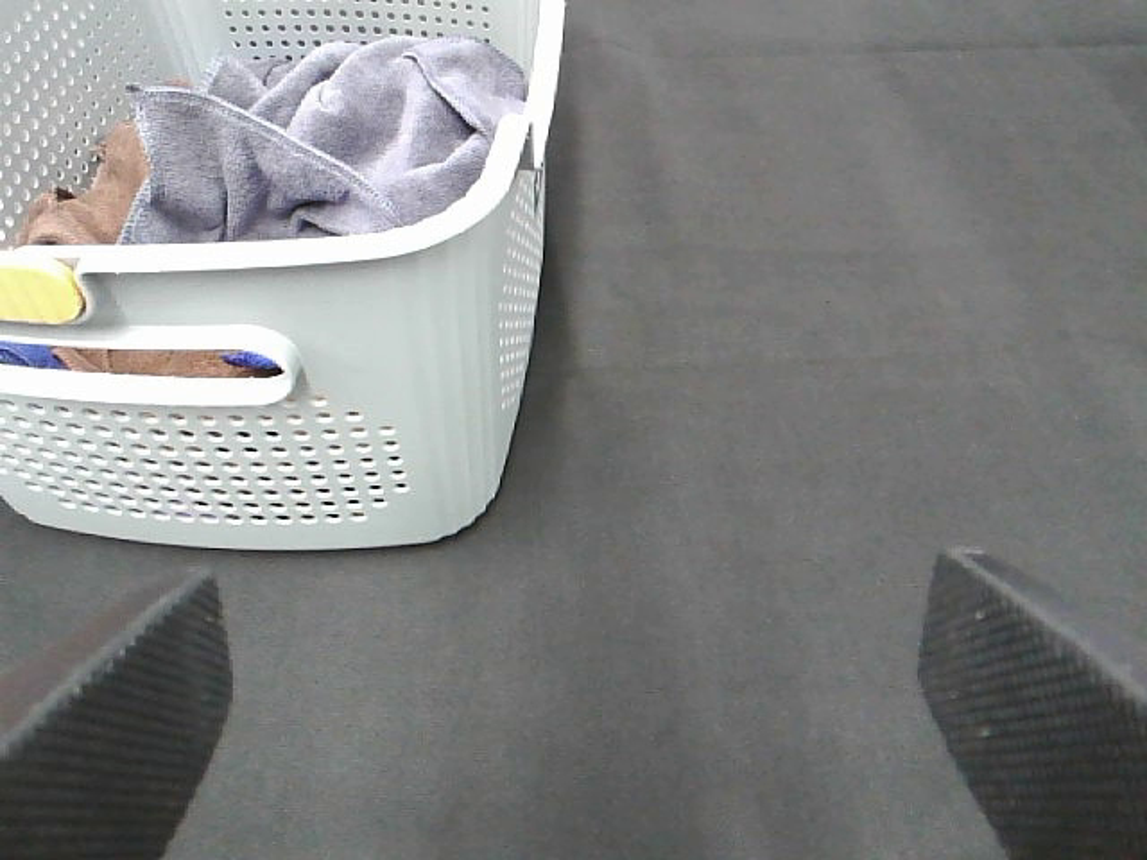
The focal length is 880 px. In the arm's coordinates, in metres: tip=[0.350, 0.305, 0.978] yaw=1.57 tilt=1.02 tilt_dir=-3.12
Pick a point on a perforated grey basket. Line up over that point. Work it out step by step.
Perforated grey basket: at (323, 430)
Spot straight below the gripper: below the image
Offset right in the image ≈ -0.091 m
Offset up in the image ≈ 0.139 m
Image right, in the arm's axes = (cos(yaw), sin(yaw)) = (cos(1.57), sin(1.57)) = (0.001, 1.000)
Image up, in the arm's axes = (-sin(yaw), cos(yaw)) = (-1.000, 0.001)
Move = offset right · image right + offset up · image up = -0.091 · (0.001, 1.000) + 0.139 · (-1.000, 0.001) = (-0.139, -0.091) m
New position = tip + move = (0.350, 0.305) + (-0.139, -0.091) = (0.211, 0.214) m
Length of the move = √((-0.139)² + (-0.091)²) = 0.166 m
Lined up to begin with (within 0.02 m)? 0.166 ≥ 0.02, so no
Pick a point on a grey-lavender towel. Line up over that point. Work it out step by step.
Grey-lavender towel: at (341, 135)
Spot straight below the gripper: below the image
Offset right in the image ≈ -0.121 m
Offset up in the image ≈ 0.349 m
Image right, in the arm's axes = (cos(yaw), sin(yaw)) = (cos(1.57), sin(1.57)) = (0.001, 1.000)
Image up, in the arm's axes = (-sin(yaw), cos(yaw)) = (-1.000, 0.001)
Move = offset right · image right + offset up · image up = -0.121 · (0.001, 1.000) + 0.349 · (-1.000, 0.001) = (-0.349, -0.121) m
New position = tip + move = (0.350, 0.305) + (-0.349, -0.121) = (0.001, 0.184) m
Length of the move = √((-0.349)² + (-0.121)²) = 0.369 m
Lined up to begin with (within 0.02 m)? 0.369 ≥ 0.02, so no
